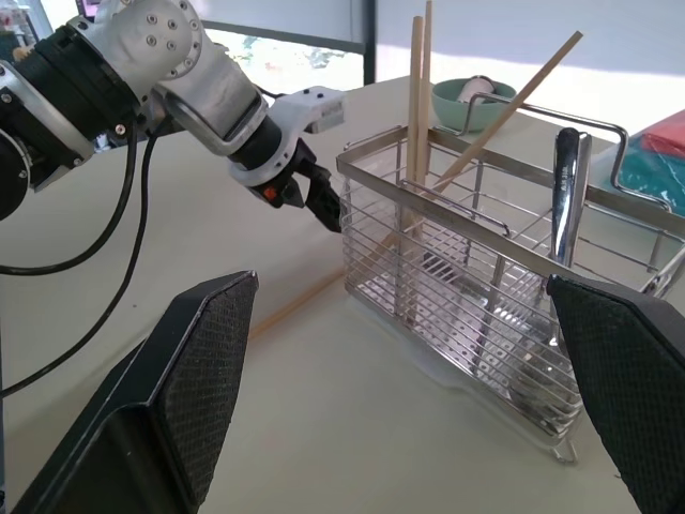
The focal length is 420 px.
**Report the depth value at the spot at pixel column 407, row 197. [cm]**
25.6 centimetres

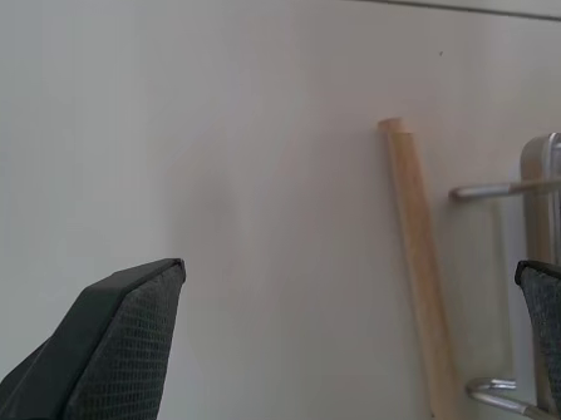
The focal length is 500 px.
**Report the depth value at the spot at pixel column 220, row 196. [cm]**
14.6 centimetres

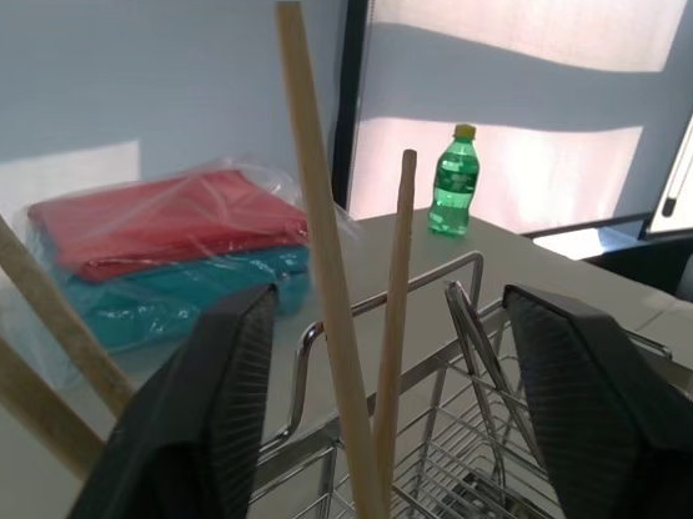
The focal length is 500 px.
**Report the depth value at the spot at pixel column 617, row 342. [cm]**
7.2 centimetres

